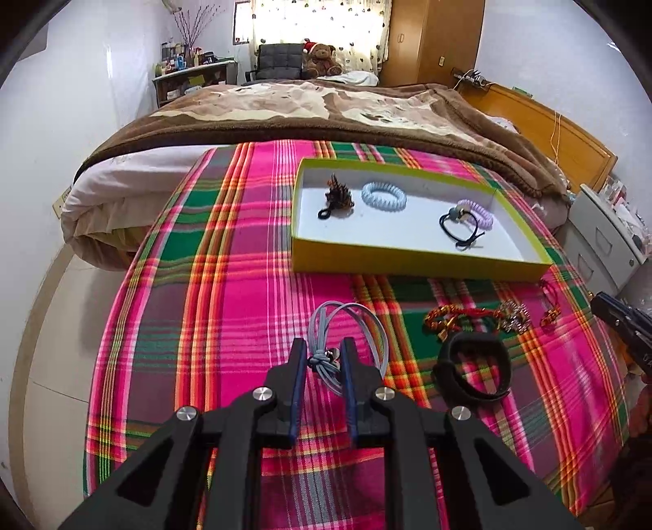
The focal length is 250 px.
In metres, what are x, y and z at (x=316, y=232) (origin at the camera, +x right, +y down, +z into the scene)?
(-0.005, -0.043, 0.224)

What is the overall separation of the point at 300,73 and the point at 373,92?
908 millimetres

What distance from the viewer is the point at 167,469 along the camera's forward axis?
0.127 ft

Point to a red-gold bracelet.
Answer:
(452, 317)

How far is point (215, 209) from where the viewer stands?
0.24 metres

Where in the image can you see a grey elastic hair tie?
[346,326]

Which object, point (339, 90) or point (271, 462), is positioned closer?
point (271, 462)

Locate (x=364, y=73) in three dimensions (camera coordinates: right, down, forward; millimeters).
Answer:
(405, -2000, 1776)

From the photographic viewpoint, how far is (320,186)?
0.909 feet

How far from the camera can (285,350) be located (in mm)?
152

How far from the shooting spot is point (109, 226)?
0.44 meters

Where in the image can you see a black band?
[473,367]

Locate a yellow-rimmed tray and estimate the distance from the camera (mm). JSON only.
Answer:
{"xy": [412, 259], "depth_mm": 181}

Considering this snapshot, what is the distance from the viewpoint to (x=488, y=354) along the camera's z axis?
0.515ft

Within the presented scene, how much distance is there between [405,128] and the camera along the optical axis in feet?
2.36

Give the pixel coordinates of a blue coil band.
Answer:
(384, 195)

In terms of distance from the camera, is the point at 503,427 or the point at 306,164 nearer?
the point at 503,427

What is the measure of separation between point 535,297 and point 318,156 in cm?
34.1

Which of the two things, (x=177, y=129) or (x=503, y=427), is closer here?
(x=503, y=427)

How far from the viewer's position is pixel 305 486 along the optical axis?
10.1 cm

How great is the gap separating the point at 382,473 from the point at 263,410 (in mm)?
93

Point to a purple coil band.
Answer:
(479, 212)

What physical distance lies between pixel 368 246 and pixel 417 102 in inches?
64.49
